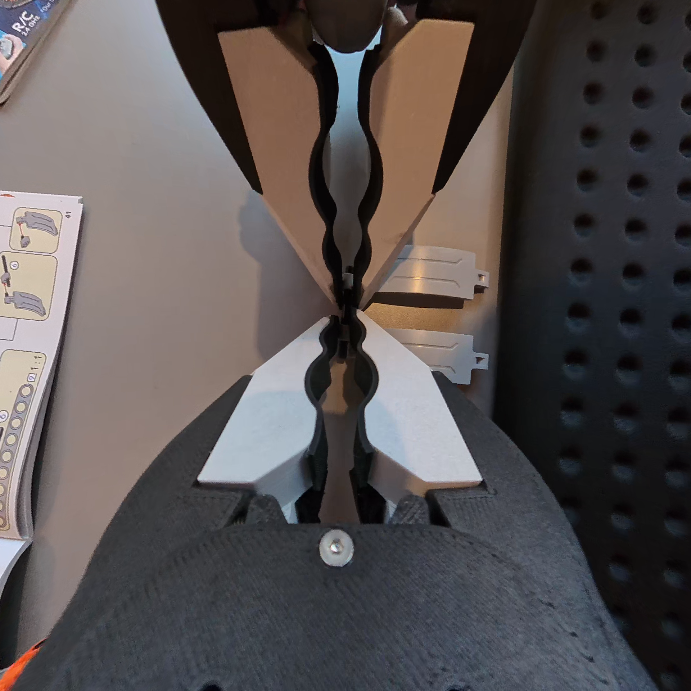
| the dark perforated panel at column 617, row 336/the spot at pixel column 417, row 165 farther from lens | The dark perforated panel at column 617, row 336. |
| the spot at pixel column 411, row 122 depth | 0.087 metres. |
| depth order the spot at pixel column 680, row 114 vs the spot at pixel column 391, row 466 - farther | The spot at pixel column 680, row 114. |
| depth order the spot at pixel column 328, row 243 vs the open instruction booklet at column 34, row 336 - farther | The open instruction booklet at column 34, row 336. |
